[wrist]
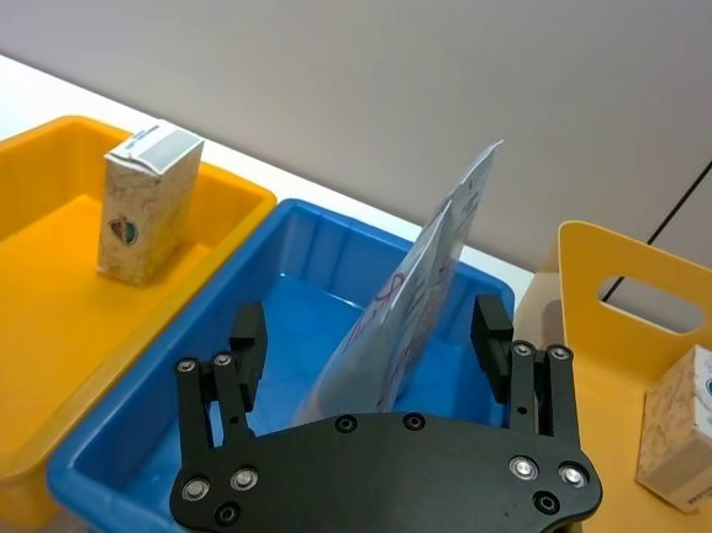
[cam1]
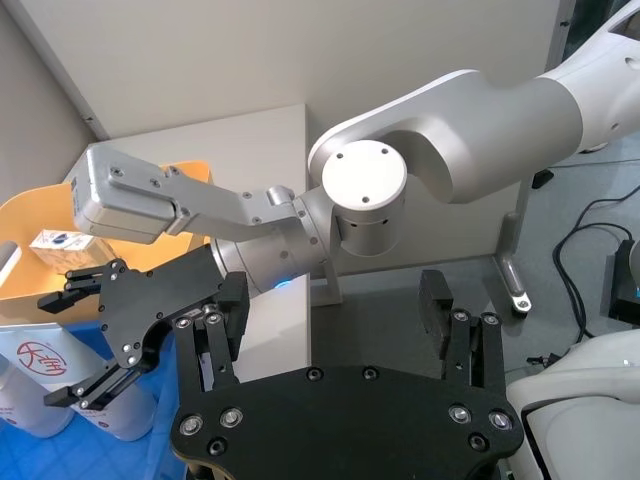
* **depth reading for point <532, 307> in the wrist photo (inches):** 12.7
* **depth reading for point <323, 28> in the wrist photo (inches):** 17.5
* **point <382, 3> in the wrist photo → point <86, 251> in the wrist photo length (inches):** 12.5
